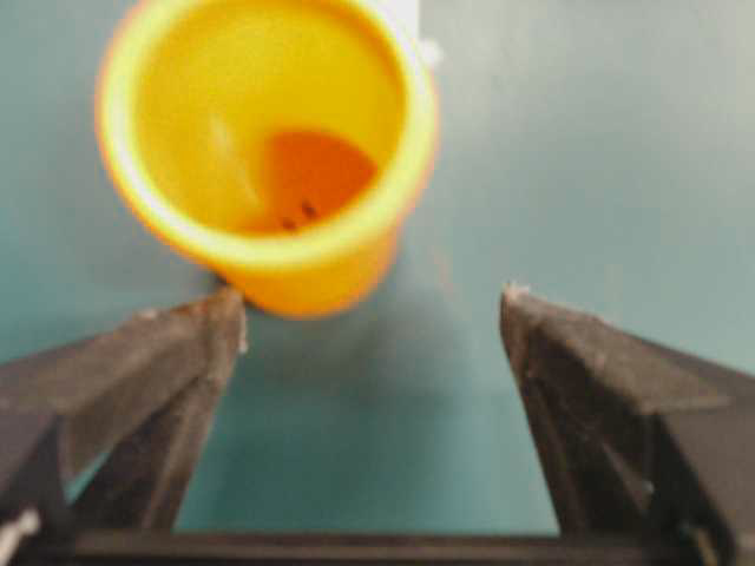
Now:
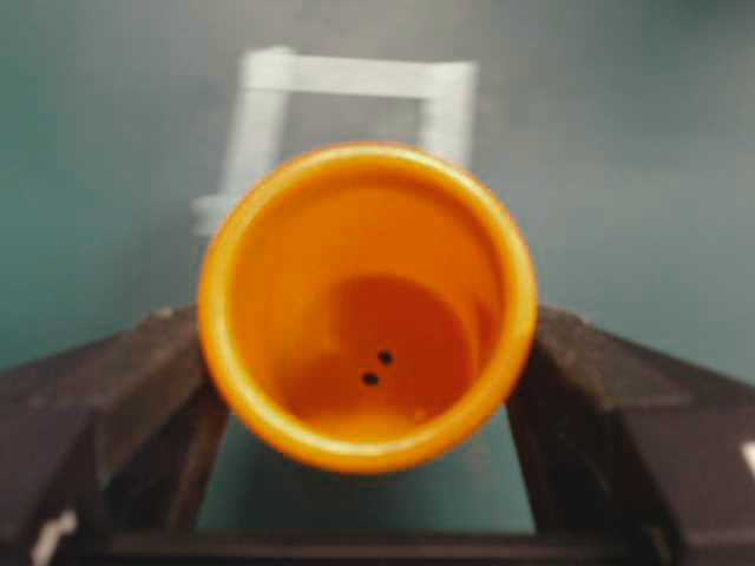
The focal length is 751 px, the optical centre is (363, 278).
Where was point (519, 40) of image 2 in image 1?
out of view
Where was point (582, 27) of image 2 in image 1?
out of view
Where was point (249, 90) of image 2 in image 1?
out of view
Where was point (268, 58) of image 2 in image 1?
out of view
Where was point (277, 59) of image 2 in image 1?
out of view
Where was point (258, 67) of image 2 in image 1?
out of view
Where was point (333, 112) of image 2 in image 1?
out of view
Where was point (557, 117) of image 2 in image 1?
out of view
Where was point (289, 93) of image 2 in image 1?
out of view
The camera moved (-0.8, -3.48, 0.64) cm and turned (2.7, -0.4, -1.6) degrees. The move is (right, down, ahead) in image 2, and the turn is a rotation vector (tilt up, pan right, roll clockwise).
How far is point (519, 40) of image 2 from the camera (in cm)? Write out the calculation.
Match in image 1: out of view, so can't triangulate
Depth by eye ≈ 21.8 cm
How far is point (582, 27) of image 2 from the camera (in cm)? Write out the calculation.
Match in image 1: out of view, so can't triangulate
Depth by eye ≈ 21.9 cm
